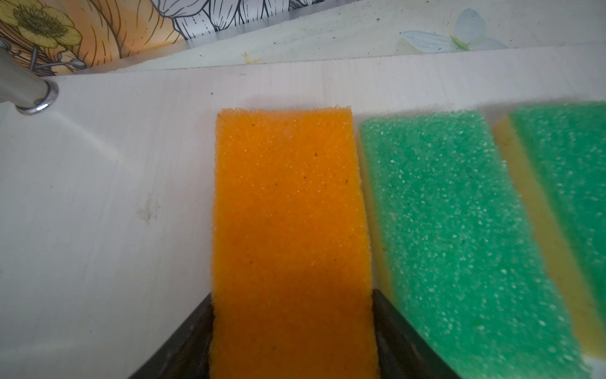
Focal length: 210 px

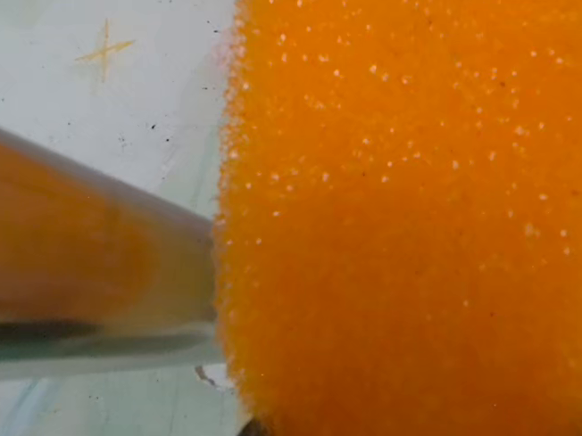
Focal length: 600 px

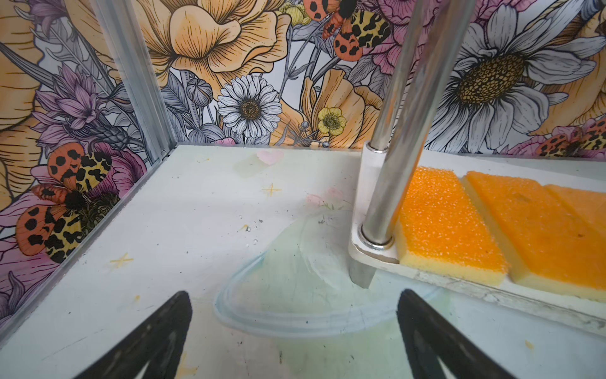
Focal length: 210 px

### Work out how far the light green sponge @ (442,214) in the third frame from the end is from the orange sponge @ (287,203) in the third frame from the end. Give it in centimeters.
7.4

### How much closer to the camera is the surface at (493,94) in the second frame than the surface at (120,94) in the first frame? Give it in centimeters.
7.0

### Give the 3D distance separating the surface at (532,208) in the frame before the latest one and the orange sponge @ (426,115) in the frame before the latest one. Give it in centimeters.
2.2

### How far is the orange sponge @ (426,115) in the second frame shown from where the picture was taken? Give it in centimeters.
9.7

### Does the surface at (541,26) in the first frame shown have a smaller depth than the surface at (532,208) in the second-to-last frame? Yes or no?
no

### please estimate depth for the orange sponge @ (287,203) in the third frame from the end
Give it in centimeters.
9.2

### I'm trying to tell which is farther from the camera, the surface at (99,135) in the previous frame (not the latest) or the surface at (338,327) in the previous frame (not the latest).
surface at (99,135) in the previous frame (not the latest)

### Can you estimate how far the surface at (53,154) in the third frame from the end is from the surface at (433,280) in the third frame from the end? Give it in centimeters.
24.3

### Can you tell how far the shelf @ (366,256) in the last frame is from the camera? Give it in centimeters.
18.0

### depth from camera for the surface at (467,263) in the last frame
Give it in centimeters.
15.3

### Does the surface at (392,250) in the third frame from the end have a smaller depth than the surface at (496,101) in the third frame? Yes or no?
yes

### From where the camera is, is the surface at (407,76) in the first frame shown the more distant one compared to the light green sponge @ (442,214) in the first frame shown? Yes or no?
yes

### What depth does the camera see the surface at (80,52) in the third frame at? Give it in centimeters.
29.4

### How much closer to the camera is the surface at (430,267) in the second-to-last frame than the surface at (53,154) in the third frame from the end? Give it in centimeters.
5.4

